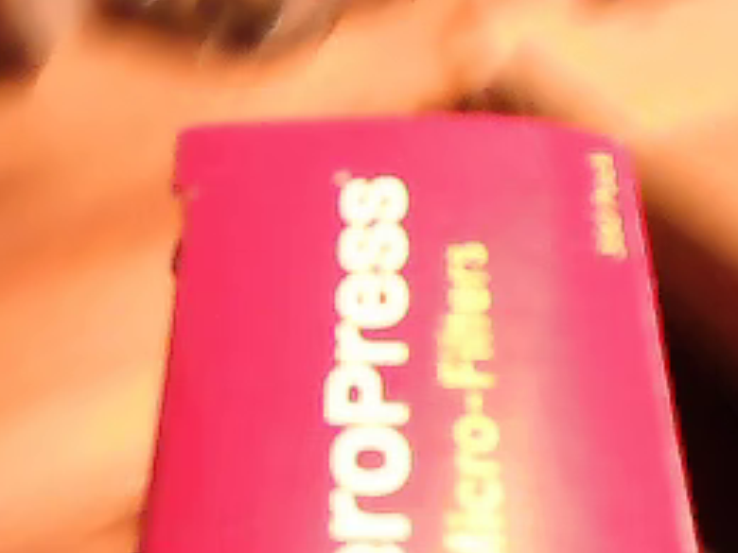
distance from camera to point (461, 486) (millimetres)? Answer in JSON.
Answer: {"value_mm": 87}
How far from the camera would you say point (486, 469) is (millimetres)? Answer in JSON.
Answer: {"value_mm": 87}
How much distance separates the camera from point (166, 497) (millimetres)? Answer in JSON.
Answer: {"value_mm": 88}
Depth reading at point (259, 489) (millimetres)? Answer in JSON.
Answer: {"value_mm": 88}
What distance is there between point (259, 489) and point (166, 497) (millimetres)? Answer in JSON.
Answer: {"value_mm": 7}
